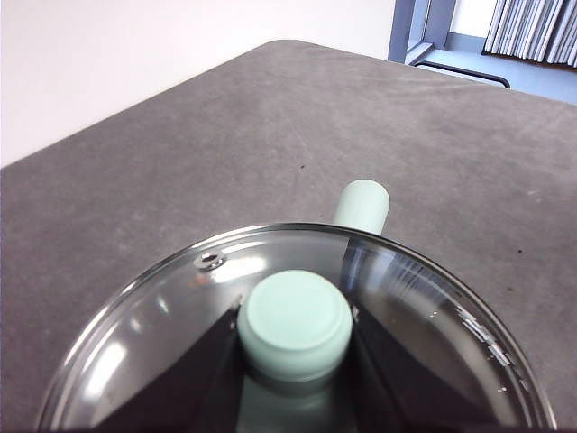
How far is the mint knob from me, looking through this camera? Tell me briefly. If something is missing from the image, reply "unknown".
Answer:
About 3.8 inches.
